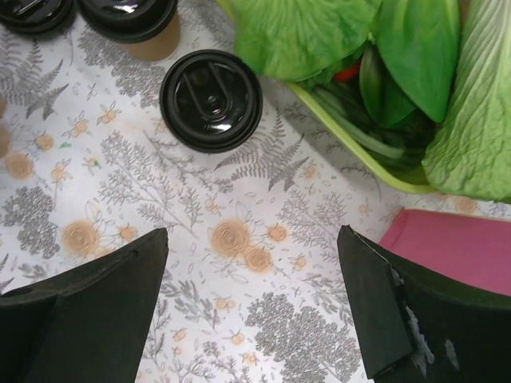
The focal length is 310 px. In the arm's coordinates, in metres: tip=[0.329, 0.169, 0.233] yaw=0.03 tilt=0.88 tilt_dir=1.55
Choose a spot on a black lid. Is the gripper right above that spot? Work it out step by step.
Black lid: at (25, 16)
Where the gripper would land: (243, 212)
Error right in the image: about -0.227 m
Error up in the image: about 0.206 m
Image right, in the arm's axes = (cos(yaw), sin(yaw)) = (cos(0.03), sin(0.03)) = (1.000, 0.030)
Image up, in the arm's axes = (-sin(yaw), cos(yaw)) = (-0.030, 1.000)
Move = error right * image right + error up * image up = -0.227 * (1.000, 0.030) + 0.206 * (-0.030, 1.000) = (-0.233, 0.199) m
New position = tip + move = (0.329, 0.169) + (-0.233, 0.199) = (0.096, 0.368) m
Length of the move = sqrt((-0.233)^2 + 0.199^2) = 0.306 m
Lined up (within 0.02 m)? 0.306 >= 0.02, so no
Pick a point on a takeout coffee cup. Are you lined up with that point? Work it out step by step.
Takeout coffee cup: at (144, 25)
Where the gripper would land: (243, 212)
Error right in the image: about -0.087 m
Error up in the image: about 0.164 m
Image right, in the arm's axes = (cos(yaw), sin(yaw)) = (cos(0.03), sin(0.03)) = (1.000, 0.030)
Image up, in the arm's axes = (-sin(yaw), cos(yaw)) = (-0.030, 1.000)
Move = error right * image right + error up * image up = -0.087 * (1.000, 0.030) + 0.164 * (-0.030, 1.000) = (-0.092, 0.161) m
New position = tip + move = (0.329, 0.169) + (-0.092, 0.161) = (0.237, 0.330) m
Length of the move = sqrt((-0.092)^2 + 0.161^2) = 0.185 m
Lined up (within 0.02 m)? 0.185 >= 0.02, so no
